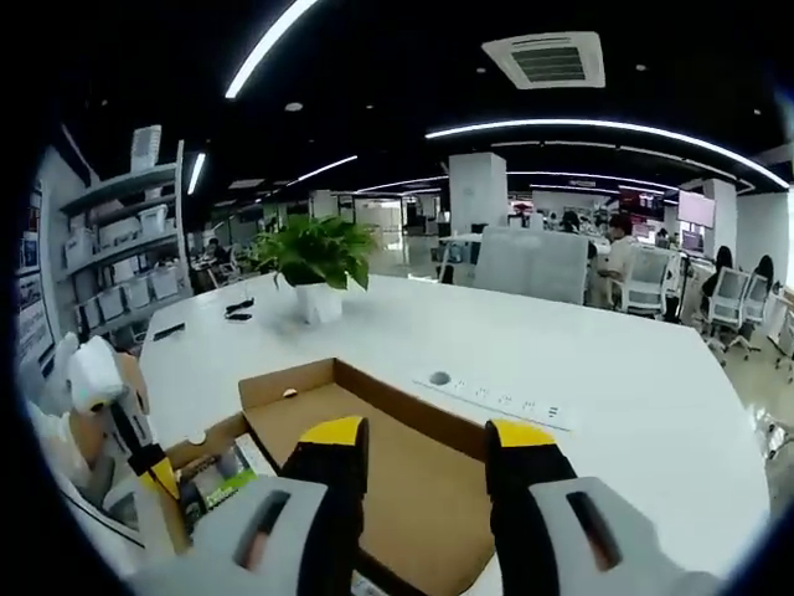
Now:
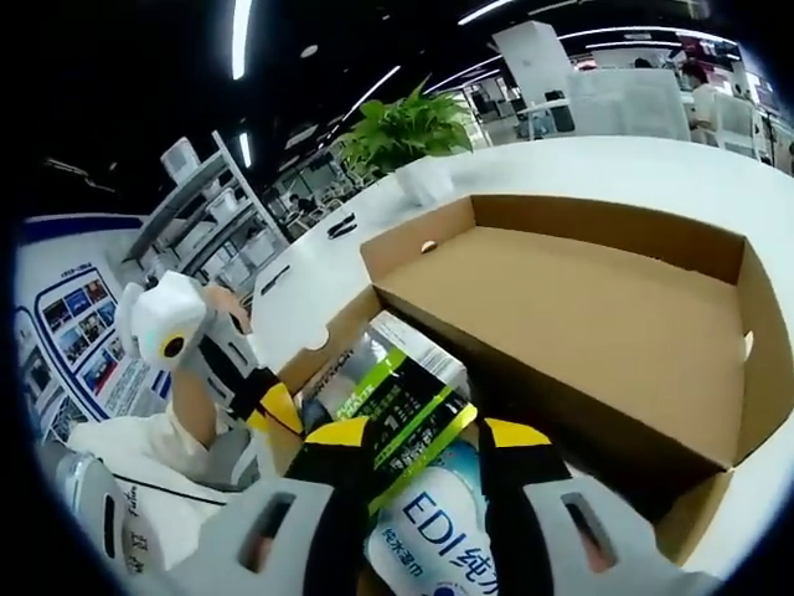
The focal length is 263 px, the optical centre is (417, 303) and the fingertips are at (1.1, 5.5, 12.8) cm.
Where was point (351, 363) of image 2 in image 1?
[221, 464]
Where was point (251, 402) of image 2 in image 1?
[144, 466]
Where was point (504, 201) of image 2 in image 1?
[355, 375]
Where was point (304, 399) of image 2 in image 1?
[182, 476]
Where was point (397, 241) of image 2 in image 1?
[267, 385]
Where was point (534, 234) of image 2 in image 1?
[370, 405]
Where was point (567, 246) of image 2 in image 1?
[387, 425]
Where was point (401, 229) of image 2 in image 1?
[270, 373]
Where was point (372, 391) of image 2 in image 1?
[231, 491]
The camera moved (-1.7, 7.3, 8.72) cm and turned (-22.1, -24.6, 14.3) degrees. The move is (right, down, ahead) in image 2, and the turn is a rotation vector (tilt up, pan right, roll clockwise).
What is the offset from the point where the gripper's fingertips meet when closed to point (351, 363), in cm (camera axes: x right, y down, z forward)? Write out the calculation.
In image 1: (221, 464)
Lens distortion: too large to triangulate
Estimated depth: about 23.0 cm
Right of the camera: about -6.0 cm
Down from the camera: about 5.5 cm
Offset = (right, down, depth) - fingertips = (-6.0, 5.5, 23.0) - (1.1, 5.5, 12.8) = (-7.1, 0.0, 10.2) cm
Between the fingers? no
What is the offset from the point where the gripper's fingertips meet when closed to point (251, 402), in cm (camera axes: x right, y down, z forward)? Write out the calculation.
In image 1: (144, 466)
Lens distortion: too large to triangulate
Estimated depth: about 17.4 cm
Right of the camera: about -13.8 cm
Down from the camera: about 8.3 cm
Offset = (right, down, depth) - fingertips = (-13.8, 8.3, 17.4) - (1.1, 5.5, 12.8) = (-14.9, 2.8, 4.6) cm
Between the fingers? no
